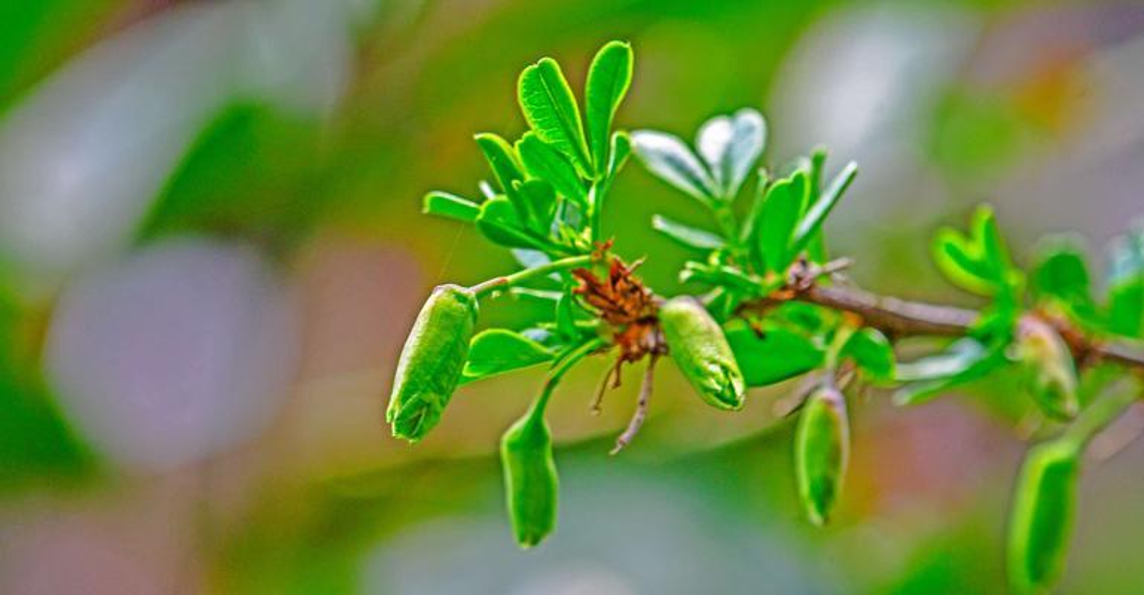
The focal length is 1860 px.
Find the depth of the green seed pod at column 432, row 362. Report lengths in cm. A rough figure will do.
15 centimetres

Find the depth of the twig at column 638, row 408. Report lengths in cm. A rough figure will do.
16 centimetres

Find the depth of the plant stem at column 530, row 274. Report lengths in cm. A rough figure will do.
15 centimetres

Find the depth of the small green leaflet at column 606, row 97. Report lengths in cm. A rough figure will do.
16 centimetres

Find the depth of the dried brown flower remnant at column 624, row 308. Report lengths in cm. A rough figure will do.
16 centimetres

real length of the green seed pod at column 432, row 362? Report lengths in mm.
13 millimetres

